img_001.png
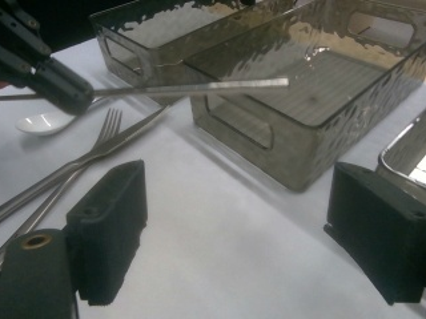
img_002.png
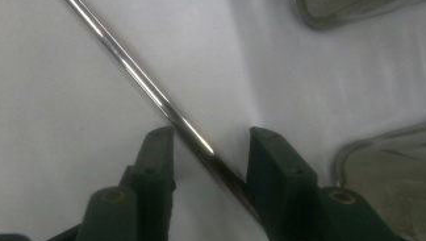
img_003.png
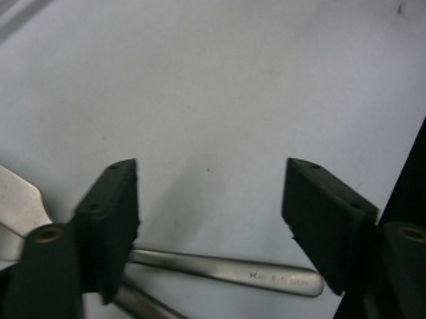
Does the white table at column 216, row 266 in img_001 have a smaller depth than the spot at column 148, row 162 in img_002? nope
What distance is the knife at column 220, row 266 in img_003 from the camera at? 13.9 centimetres
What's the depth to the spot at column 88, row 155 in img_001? 29.4 centimetres
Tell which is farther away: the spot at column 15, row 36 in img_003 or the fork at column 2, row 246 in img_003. the spot at column 15, row 36 in img_003
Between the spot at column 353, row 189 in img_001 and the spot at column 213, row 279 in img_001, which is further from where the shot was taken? the spot at column 213, row 279 in img_001
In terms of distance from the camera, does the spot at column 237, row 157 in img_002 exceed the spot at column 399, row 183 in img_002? yep
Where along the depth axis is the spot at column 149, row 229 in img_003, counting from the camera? 13.7 centimetres
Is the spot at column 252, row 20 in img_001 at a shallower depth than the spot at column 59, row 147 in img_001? nope
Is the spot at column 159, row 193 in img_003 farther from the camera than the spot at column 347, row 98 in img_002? yep
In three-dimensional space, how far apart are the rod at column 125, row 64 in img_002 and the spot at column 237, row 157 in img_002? 5.5 centimetres
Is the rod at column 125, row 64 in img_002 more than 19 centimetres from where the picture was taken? nope
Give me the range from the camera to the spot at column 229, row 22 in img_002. 10.7 centimetres
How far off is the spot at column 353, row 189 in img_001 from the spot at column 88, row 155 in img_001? 26.8 centimetres
